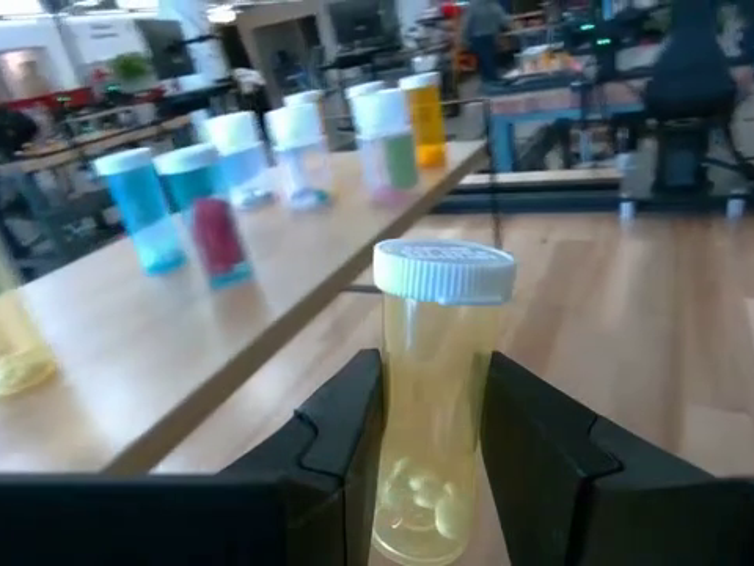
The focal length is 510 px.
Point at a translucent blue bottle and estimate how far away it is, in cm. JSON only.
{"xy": [124, 167], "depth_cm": 25.3}
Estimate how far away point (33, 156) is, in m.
2.879
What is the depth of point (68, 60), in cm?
363.9
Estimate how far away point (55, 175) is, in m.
3.010
